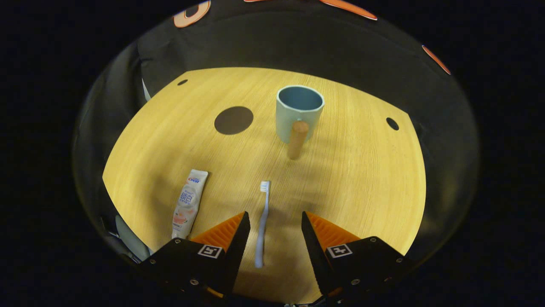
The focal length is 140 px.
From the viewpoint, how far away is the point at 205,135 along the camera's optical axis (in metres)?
0.271

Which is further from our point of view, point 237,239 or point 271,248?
point 271,248

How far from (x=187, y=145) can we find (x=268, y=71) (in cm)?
40.4

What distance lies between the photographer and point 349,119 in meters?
0.301

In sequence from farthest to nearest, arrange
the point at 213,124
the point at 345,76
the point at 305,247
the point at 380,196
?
the point at 345,76 → the point at 213,124 → the point at 380,196 → the point at 305,247

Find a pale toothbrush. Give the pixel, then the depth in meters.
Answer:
(262, 221), 0.188 meters

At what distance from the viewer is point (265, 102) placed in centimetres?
32.3

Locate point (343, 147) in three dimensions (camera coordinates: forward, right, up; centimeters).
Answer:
(25.8, 14.6, 2.2)

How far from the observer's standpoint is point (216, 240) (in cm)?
8.4

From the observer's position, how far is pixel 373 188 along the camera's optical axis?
213mm

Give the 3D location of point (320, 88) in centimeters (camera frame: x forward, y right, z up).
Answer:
(36.4, 14.9, 24.8)

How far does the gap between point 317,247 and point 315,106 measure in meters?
0.241

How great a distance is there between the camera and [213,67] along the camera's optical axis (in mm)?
456

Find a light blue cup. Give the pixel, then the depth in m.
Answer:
(299, 111), 0.178 m

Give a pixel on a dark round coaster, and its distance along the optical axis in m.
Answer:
(233, 120), 0.291 m

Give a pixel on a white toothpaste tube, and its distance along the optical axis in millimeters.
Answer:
(187, 204), 183 millimeters

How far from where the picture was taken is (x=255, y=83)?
373mm

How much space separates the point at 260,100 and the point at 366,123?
294 mm

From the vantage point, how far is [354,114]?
1.018 ft

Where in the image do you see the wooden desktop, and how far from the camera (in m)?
[362, 170], 0.233 m

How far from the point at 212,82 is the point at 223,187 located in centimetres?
43.2

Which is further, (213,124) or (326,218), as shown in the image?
(213,124)
